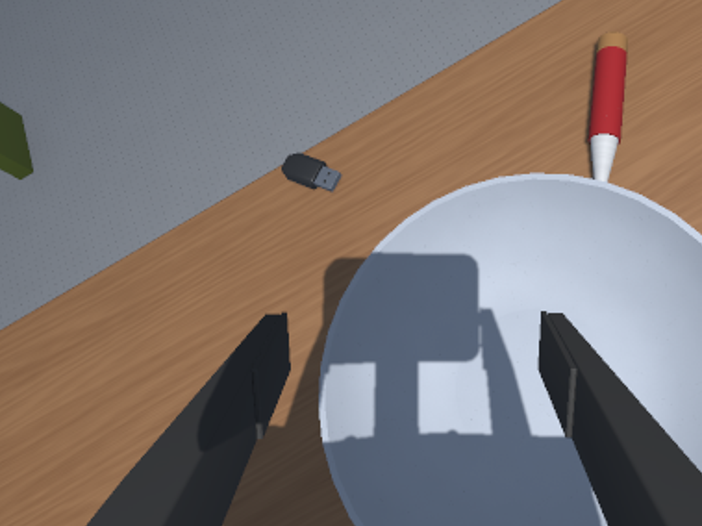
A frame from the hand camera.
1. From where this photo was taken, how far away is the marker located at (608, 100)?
The picture puts the marker located at (608, 100) at a depth of 30.4 centimeters.
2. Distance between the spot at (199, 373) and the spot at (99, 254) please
In the real scene, the spot at (199, 373) and the spot at (99, 254) are separated by 108.1 centimeters, point to point.
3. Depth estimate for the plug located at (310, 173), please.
The estimated depth of the plug located at (310, 173) from the camera is 36.5 centimeters.
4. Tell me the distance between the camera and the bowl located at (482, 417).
From where the picture was taken, the bowl located at (482, 417) is about 29.1 centimeters away.
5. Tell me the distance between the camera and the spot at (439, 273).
The spot at (439, 273) has a depth from the camera of 30.7 centimeters.
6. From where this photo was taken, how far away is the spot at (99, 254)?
The distance from the camera to the spot at (99, 254) is 134.7 centimeters.
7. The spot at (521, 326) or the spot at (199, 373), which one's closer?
Between the spot at (199, 373) and the spot at (521, 326), the one that comes first in depth is the spot at (521, 326).
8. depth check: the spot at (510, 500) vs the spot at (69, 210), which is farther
Between the spot at (69, 210) and the spot at (510, 500), the one that lies farther from the camera is the spot at (69, 210).
